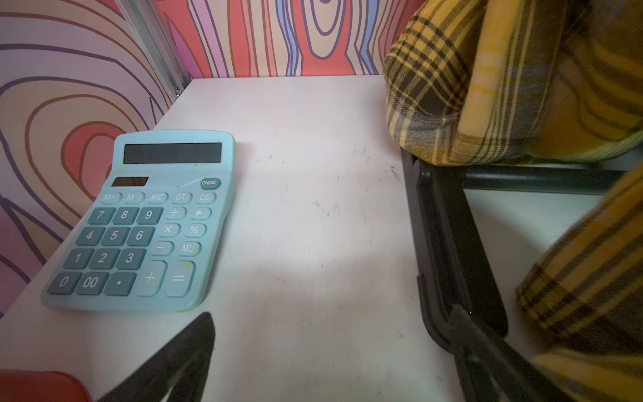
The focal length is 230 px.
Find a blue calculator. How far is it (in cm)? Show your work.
Position in the image: (137, 260)
Endpoints: (118, 310), (172, 129)
Span in the image = √((172 − 118)² + (310 − 129)²) = 189 px
Real span ≈ 14.6 cm
Depth = focal length × real span / span in the image = 230 × 14.6 / 189 = 17.8 cm
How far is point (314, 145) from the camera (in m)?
0.267
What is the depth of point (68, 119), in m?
0.252
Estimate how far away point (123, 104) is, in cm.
31.5
